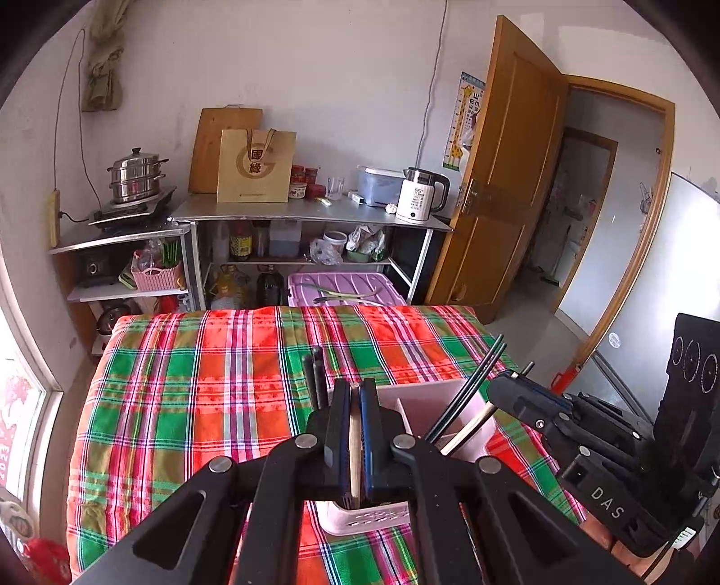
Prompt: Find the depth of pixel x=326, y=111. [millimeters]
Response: 1103mm

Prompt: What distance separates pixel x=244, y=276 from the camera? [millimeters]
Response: 1379mm

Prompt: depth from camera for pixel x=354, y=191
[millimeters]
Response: 1395mm

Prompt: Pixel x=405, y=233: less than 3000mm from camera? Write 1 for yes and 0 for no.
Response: 1

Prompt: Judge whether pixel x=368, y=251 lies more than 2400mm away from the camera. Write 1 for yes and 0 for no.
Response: 0

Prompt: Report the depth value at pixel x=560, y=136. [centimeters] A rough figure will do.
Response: 112cm

